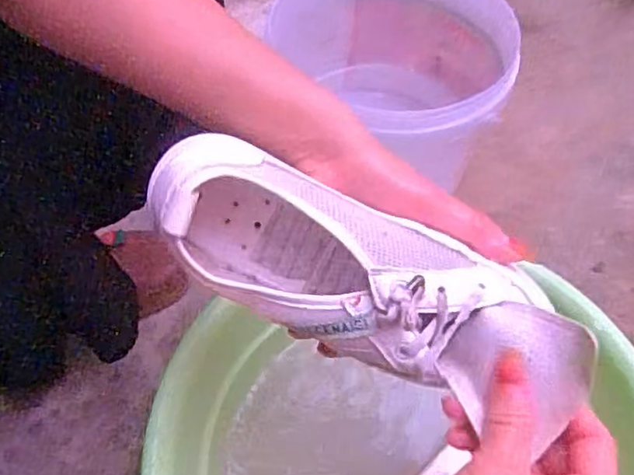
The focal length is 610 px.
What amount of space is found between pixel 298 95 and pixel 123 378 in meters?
0.390

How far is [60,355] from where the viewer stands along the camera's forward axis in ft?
1.875

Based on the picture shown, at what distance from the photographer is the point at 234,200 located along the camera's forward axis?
0.316 meters

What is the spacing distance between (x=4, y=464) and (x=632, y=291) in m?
0.644

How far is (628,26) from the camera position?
0.960m

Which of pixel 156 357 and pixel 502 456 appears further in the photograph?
pixel 156 357

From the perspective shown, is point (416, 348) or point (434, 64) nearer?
point (416, 348)

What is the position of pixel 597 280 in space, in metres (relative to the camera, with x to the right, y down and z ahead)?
(0.303, 0.046, 0.669)

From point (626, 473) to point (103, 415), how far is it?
446mm

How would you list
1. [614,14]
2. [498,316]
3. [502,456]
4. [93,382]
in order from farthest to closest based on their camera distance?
[614,14], [93,382], [498,316], [502,456]

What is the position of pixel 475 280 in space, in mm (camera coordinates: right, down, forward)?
(78, 21, 302)

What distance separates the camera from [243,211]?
1.045 ft

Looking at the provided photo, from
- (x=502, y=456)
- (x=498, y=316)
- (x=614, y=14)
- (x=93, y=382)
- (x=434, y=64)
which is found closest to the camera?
(x=502, y=456)

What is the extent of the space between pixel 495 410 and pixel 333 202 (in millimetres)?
120

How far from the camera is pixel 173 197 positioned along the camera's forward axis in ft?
0.849

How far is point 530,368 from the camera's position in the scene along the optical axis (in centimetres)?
28.5

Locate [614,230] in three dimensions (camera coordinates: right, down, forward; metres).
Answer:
(0.343, -0.008, 0.713)

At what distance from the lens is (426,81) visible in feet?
2.376

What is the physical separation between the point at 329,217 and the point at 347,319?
5.2 centimetres

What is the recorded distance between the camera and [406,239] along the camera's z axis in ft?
0.991

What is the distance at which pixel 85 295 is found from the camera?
54.4cm

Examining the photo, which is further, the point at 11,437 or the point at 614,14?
the point at 614,14

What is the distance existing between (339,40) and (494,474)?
1.910ft
